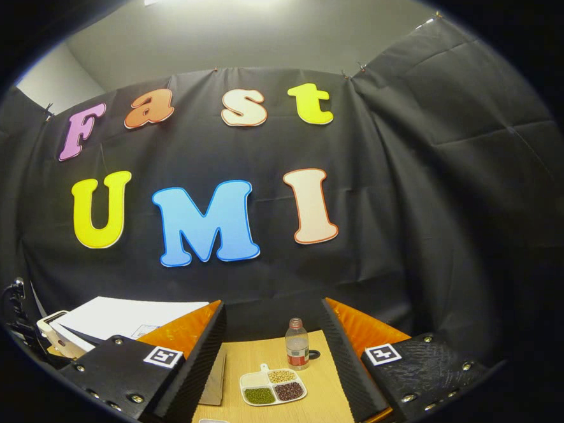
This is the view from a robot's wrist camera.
As the crow flies, the point at (127,153) to the small bottle at pixel (297,344) is 886 millimeters.
The distance from the camera to the small bottle at pixel (297,344) is 408 millimeters.
Of the pair the point at (200,104) and the point at (127,153), the one farther out is the point at (200,104).
In this image, the depth of the point at (339,151) is roughly 774 millimeters.
The point at (220,299) lies at a distance from the point at (219,154) of about 570 millimeters.
The point at (271,155) sits 720 millimeters from the camera.
The distance of the point at (200,104) from the point at (271,155) is about 392 millimeters.
Looking through the camera, the point at (261,233) is about 678 millimeters away.
